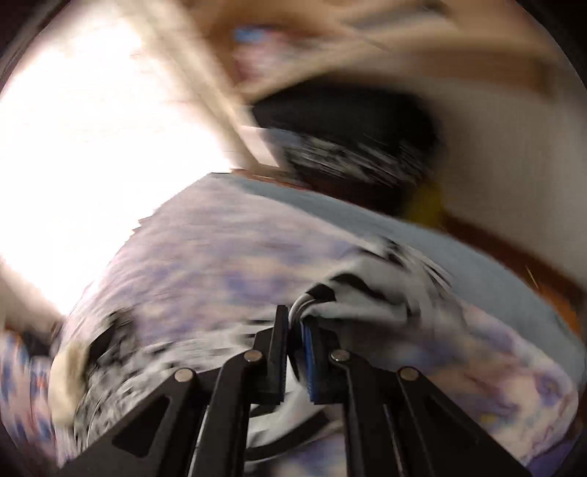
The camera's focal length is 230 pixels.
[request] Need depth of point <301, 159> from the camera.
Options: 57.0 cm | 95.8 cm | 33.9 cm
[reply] 95.8 cm
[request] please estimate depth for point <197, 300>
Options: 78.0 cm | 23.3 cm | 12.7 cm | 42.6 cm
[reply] 42.6 cm
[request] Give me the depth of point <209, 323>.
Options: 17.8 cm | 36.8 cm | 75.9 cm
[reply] 36.8 cm
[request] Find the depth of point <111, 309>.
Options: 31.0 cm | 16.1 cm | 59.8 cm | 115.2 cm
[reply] 59.8 cm
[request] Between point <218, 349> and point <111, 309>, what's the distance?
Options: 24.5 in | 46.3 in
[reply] 24.5 in
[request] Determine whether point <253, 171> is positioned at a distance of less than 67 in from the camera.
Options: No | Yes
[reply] Yes
